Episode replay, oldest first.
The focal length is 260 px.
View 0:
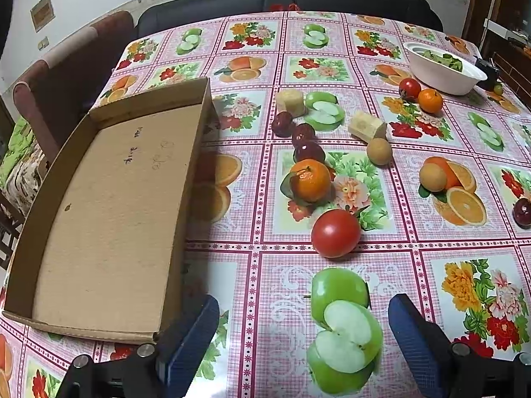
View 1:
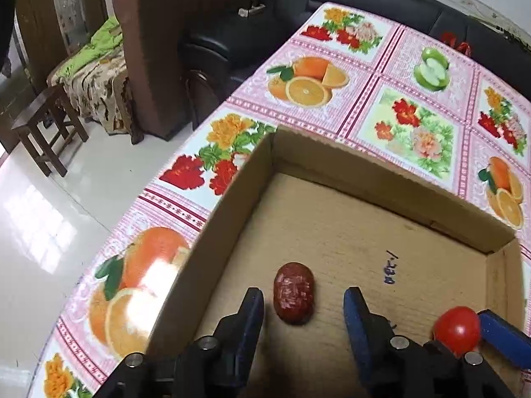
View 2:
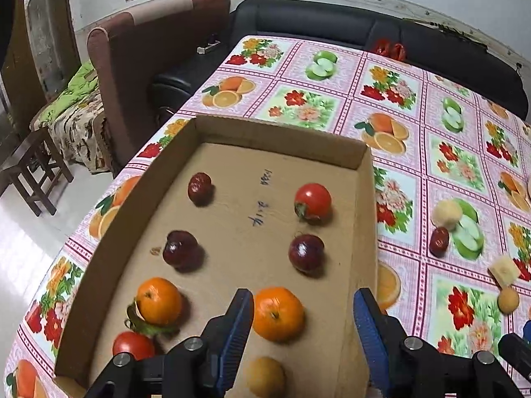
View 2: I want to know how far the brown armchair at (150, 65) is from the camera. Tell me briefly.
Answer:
The depth of the brown armchair at (150, 65) is 896 mm.
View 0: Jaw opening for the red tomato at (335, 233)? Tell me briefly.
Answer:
The estimated width of the red tomato at (335, 233) is 35 mm.
